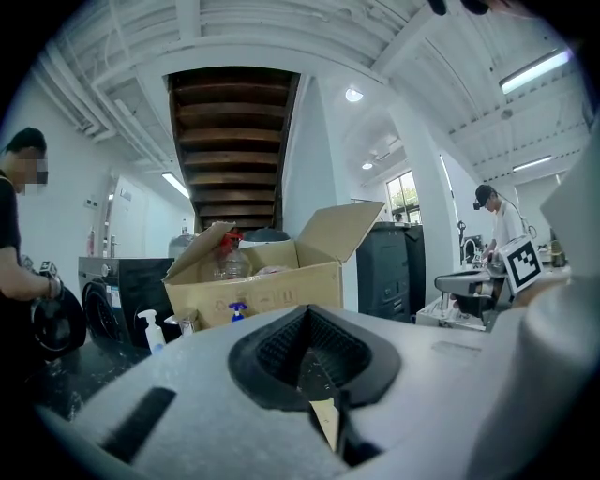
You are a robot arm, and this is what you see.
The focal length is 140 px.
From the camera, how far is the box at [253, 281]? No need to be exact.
around 0.3 m
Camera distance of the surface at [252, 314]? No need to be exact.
around 0.3 m
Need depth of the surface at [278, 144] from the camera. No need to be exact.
around 1.5 m
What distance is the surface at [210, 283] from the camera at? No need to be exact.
around 0.3 m
